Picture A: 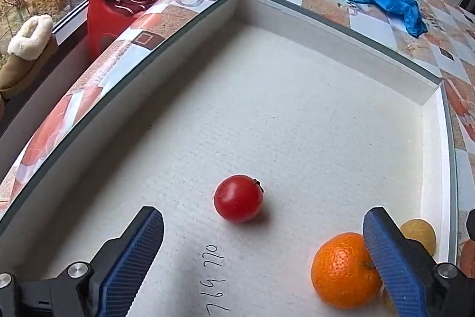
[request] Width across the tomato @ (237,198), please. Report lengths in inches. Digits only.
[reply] 0.9
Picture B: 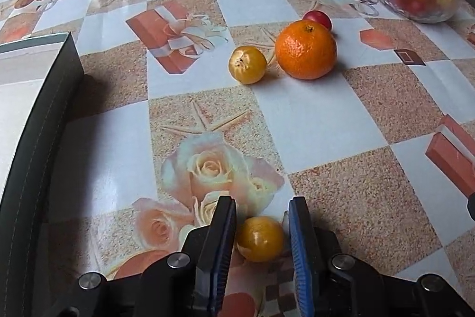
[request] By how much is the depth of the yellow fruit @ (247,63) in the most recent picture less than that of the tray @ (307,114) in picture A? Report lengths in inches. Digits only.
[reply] 1.7
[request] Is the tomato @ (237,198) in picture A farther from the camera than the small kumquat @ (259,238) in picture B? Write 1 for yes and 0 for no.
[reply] 1
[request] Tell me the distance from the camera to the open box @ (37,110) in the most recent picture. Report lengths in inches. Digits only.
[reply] 4.6
